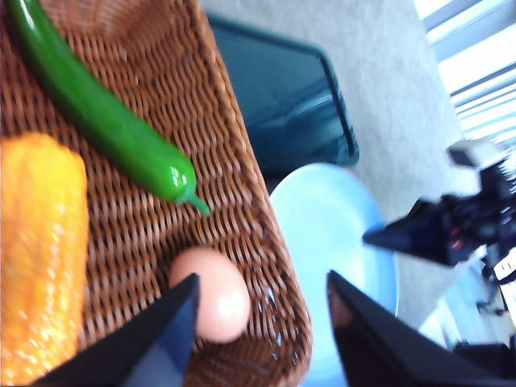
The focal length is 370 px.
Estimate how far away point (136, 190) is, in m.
0.237
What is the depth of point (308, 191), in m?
0.375
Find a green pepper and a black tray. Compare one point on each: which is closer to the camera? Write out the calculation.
Green pepper: pixel (106, 121), depth ≈ 21.0 cm
Black tray: pixel (282, 97), depth ≈ 39.7 cm
Depths: 21.0 < 39.7
Closer: green pepper
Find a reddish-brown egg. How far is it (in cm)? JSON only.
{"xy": [211, 294], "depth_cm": 21.1}
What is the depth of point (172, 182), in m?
0.219
